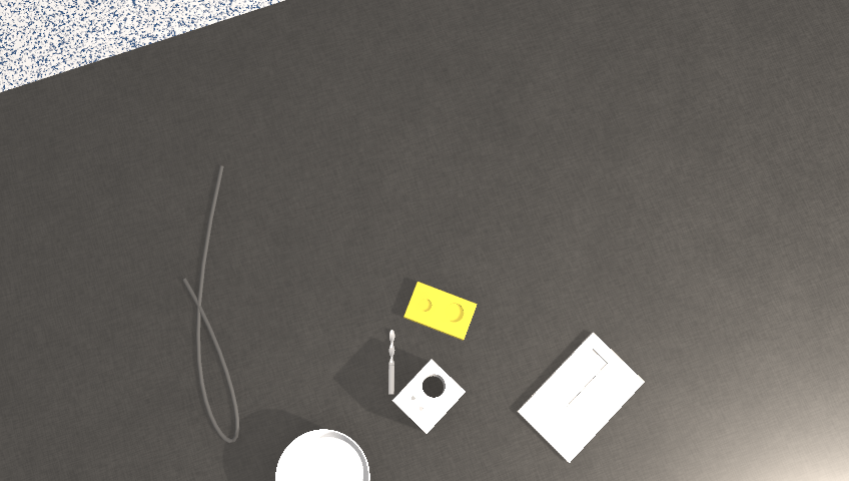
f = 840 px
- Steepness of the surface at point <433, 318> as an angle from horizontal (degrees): 0 deg
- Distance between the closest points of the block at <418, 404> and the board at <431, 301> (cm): 3.9 cm
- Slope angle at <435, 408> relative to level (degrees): 0 deg
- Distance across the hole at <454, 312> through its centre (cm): 2.4 cm
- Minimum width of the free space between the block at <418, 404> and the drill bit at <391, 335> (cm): 0.5 cm
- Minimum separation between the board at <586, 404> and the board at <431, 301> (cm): 10.7 cm
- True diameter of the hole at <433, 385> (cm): 2.7 cm
